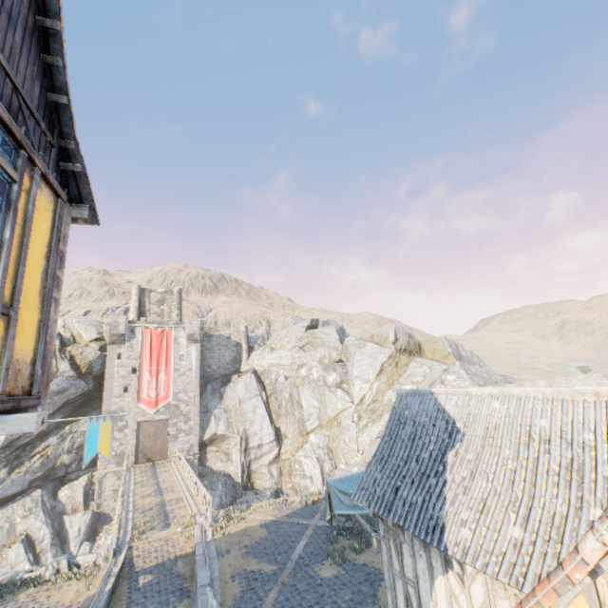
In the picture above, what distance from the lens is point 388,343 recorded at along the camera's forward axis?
34500mm

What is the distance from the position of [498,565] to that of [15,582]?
56.4ft

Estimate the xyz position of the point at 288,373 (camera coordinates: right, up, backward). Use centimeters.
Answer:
(-197, -878, -3822)

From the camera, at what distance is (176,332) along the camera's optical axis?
3438 centimetres

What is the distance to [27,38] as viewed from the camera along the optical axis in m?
3.77

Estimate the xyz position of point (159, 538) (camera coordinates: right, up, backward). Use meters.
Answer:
(-7.06, -11.40, -14.80)

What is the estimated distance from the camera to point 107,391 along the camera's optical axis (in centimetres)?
3009

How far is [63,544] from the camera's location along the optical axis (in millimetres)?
25141

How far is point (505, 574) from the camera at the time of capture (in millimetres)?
5371

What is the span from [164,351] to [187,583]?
955 inches

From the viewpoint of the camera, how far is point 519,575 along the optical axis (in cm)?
525

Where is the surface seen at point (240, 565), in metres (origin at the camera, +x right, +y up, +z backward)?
(-2.53, -10.50, -12.20)

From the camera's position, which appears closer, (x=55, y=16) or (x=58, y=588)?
(x=55, y=16)

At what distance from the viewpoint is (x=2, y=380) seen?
314cm

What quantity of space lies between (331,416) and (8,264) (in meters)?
30.9

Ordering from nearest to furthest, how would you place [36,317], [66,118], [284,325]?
[36,317], [66,118], [284,325]

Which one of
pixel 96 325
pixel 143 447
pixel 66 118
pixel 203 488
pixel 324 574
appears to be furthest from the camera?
pixel 96 325

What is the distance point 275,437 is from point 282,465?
281 cm

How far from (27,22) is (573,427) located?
36.2 ft

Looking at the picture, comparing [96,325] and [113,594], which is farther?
[96,325]

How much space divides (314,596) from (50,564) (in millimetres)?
11091

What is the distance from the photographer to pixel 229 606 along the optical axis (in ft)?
32.7

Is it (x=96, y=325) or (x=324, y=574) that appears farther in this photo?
(x=96, y=325)
